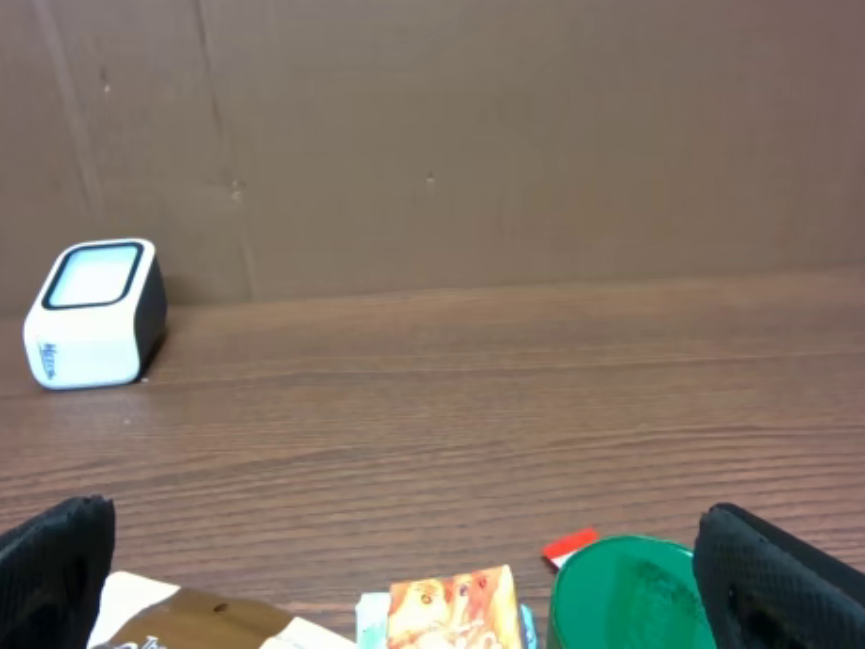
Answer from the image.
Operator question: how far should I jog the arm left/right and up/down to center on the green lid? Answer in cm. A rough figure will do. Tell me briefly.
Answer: Go 7 cm right and 10 cm down.
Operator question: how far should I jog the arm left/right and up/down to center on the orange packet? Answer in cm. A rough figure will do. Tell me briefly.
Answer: Go 2 cm right and 13 cm down.
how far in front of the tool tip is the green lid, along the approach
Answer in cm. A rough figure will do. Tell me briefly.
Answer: Roughly 7 cm ahead of the tips.
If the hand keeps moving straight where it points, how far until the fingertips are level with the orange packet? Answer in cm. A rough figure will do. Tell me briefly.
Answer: 9 cm in the pointing direction.
